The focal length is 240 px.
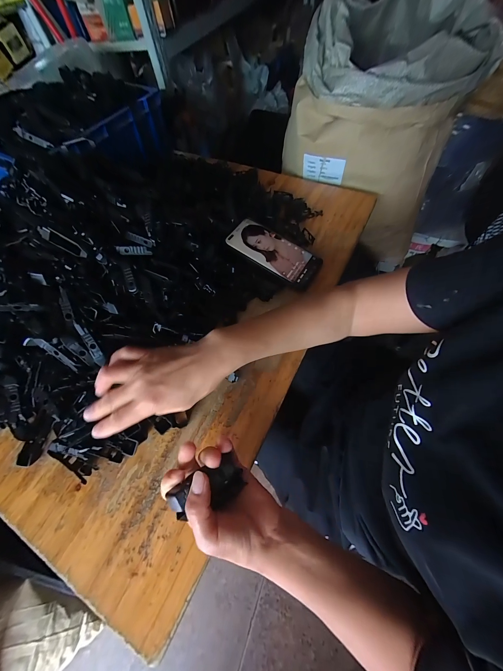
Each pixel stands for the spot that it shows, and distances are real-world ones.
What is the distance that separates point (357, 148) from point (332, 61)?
0.143m

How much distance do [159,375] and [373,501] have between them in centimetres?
31.8

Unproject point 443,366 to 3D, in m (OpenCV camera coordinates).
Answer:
(0.172, 0.027, 0.216)

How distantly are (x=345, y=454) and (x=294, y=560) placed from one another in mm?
185

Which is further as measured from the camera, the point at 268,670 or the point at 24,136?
the point at 268,670

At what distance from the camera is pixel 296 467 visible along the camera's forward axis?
413 mm

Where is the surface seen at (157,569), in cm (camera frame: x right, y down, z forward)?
(-9.8, 24.3, 25.0)

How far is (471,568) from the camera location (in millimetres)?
149

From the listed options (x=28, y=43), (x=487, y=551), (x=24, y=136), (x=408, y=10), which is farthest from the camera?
(x=28, y=43)

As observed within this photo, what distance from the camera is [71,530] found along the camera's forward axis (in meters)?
0.269

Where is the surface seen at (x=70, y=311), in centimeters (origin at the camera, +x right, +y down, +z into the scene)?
(-23.2, -3.1, 30.8)

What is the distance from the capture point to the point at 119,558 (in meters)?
0.255

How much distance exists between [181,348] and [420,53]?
0.586m

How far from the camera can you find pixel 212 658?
71.7 centimetres

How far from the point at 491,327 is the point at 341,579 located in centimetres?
25.4

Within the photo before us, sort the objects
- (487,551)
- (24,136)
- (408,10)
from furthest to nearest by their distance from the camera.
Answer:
(408,10)
(24,136)
(487,551)

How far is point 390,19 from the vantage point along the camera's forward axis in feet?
1.743

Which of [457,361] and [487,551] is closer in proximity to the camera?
[487,551]

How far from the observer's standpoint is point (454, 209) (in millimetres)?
744

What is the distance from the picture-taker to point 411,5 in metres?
0.525

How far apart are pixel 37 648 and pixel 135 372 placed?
1.003 metres

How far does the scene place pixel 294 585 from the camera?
0.213m

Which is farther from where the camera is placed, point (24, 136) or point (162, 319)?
point (24, 136)
